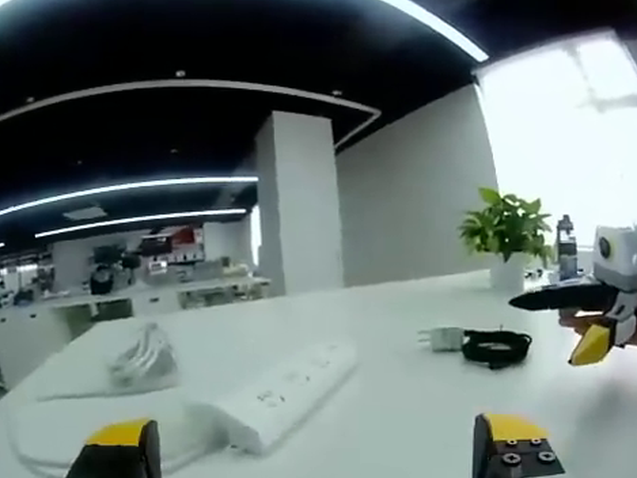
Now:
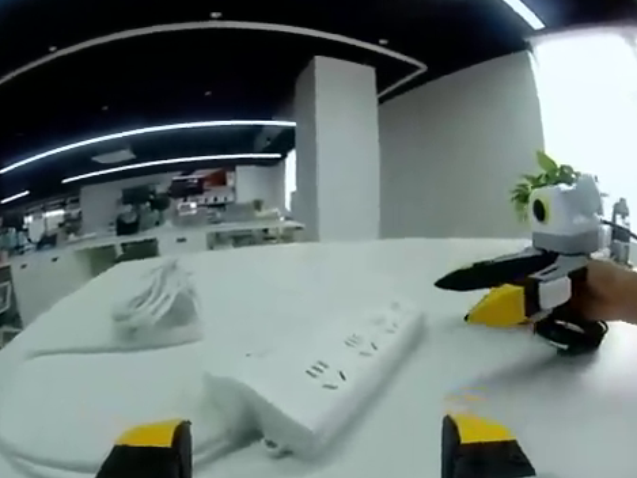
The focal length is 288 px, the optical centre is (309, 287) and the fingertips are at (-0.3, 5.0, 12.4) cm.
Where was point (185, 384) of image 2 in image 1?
[170, 415]
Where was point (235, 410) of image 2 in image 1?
[207, 427]
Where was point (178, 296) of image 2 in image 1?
[161, 351]
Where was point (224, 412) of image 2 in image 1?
[201, 429]
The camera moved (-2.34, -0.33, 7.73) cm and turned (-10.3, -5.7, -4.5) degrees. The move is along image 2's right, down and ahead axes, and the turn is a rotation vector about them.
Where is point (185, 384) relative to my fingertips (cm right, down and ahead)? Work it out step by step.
Match in image 1: (170, 415)
Lens distortion: too large to triangulate
Depth ≈ 19.8 cm
Right of the camera ≈ -9.5 cm
Down from the camera ≈ 7.5 cm
Offset = (right, down, depth) - fingertips = (-9.5, 7.5, 19.8) - (-0.3, 5.0, 12.4) = (-9.2, 2.5, 7.4) cm
If I closed now, would that point be between the fingertips? no
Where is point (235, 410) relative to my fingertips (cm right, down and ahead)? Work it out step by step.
Match in image 1: (207, 427)
Lens distortion: too large to triangulate
Depth ≈ 15.4 cm
Right of the camera ≈ -4.3 cm
Down from the camera ≈ 7.2 cm
Offset = (right, down, depth) - fingertips = (-4.3, 7.2, 15.4) - (-0.3, 5.0, 12.4) = (-4.0, 2.2, 3.0) cm
If I closed now, would that point be between the fingertips? no
